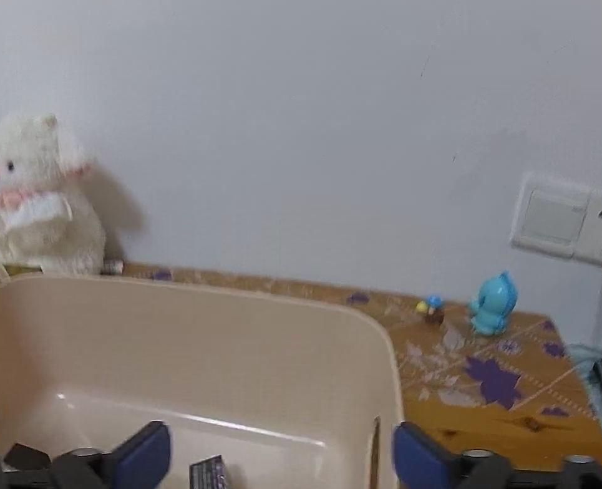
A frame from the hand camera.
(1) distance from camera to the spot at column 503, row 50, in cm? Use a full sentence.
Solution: In this image, the depth of the spot at column 503, row 50 is roughly 44.9 centimetres.
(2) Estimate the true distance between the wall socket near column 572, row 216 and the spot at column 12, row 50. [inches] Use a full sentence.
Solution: The distance separating the wall socket near column 572, row 216 and the spot at column 12, row 50 is roughly 29.6 inches.
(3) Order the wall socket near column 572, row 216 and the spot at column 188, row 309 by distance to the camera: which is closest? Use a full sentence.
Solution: For the wall socket near column 572, row 216 versus the spot at column 188, row 309, closer to the camera is the spot at column 188, row 309.
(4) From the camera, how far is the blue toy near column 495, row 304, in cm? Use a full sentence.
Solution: The range from the camera to the blue toy near column 495, row 304 is 48.4 centimetres.
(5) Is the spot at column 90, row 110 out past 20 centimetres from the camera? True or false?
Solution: True.
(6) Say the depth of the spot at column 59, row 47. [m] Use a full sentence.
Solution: The spot at column 59, row 47 is at a depth of 0.511 metres.
